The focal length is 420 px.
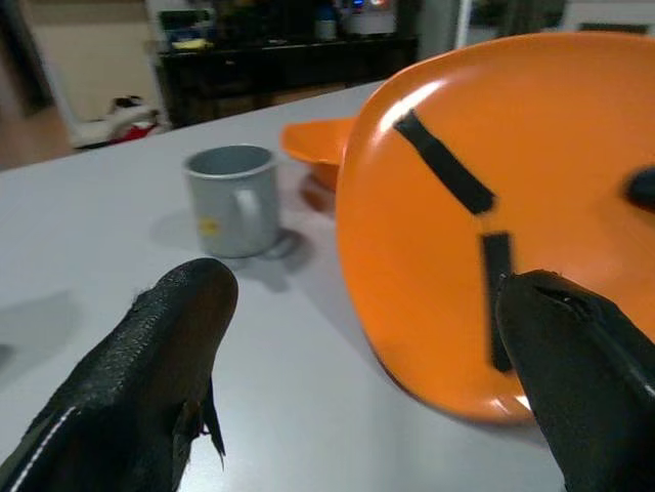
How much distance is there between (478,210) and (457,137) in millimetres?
49

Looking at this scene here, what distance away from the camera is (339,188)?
0.881ft

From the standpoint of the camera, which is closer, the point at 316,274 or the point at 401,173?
the point at 401,173

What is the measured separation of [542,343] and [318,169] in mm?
357

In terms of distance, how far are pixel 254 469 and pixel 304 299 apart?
0.13m

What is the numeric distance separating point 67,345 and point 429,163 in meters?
0.27

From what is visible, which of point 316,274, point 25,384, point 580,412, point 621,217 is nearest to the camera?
point 580,412

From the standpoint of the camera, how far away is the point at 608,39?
0.737 feet

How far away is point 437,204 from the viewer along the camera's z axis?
0.826 feet

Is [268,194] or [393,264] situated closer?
[393,264]

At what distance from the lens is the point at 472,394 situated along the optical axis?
0.710ft

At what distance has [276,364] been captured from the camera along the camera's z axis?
0.26 meters

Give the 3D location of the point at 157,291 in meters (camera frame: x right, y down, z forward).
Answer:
(-0.032, 0.008, 0.079)

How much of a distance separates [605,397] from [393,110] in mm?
239

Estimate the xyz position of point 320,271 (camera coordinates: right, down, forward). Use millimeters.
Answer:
(-7, 18, 343)

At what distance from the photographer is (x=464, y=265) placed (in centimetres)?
23.8

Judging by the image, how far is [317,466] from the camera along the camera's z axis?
0.666ft

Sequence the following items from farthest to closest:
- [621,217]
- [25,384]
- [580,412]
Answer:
[25,384] > [621,217] > [580,412]

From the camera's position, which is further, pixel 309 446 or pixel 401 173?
pixel 401 173

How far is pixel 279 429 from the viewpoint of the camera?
22.1 cm

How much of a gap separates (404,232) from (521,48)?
130 millimetres

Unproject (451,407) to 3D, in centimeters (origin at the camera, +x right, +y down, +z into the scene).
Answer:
(6.4, 8.2, 21.7)

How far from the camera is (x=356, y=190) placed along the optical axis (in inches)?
10.68
